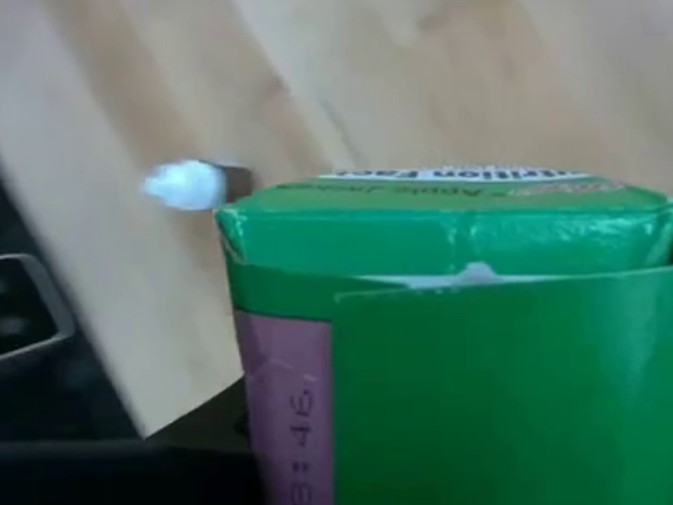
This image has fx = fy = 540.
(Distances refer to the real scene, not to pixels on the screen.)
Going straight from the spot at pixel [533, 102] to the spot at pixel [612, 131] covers 29mm.
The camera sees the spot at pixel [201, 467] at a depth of 44mm.
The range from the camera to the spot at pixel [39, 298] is 248mm.
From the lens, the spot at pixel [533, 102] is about 183mm away.
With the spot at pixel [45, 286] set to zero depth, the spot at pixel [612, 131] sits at -80mm.
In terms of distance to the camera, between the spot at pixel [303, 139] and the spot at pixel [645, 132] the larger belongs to the spot at pixel [303, 139].
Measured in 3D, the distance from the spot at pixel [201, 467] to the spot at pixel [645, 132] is 179mm.
